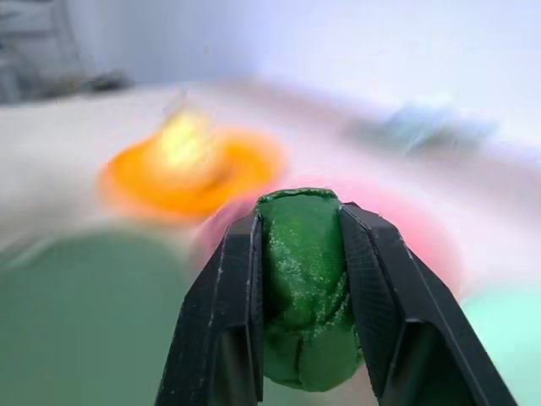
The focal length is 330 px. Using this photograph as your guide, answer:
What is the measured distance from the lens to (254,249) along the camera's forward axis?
7.3cm

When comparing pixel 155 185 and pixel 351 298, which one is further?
pixel 155 185

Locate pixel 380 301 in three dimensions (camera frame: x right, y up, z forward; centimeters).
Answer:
(2.2, -1.9, 6.3)

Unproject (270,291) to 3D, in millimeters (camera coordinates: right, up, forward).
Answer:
(1, -22, 81)

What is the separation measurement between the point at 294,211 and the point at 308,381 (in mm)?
44

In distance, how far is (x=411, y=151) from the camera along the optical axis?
0.477 meters

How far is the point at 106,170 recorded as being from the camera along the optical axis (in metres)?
0.401

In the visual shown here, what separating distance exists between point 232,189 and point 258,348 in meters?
0.302

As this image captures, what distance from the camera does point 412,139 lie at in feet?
1.632

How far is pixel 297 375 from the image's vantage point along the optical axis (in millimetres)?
83

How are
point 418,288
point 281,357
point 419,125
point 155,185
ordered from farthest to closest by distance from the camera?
1. point 419,125
2. point 155,185
3. point 281,357
4. point 418,288

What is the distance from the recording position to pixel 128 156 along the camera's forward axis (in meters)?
0.404

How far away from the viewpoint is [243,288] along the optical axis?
0.063 metres

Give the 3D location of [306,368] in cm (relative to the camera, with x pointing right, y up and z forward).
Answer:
(1.0, -4.0, 8.0)

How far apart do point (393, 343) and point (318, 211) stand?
42mm

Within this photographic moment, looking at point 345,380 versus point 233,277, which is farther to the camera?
point 345,380

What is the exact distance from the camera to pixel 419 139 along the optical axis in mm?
503

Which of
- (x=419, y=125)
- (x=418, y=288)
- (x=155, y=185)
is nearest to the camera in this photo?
(x=418, y=288)

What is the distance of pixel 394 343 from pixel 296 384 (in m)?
0.036

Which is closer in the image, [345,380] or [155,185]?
[345,380]

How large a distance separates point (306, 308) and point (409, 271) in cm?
2.5

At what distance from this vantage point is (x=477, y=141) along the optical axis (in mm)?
515
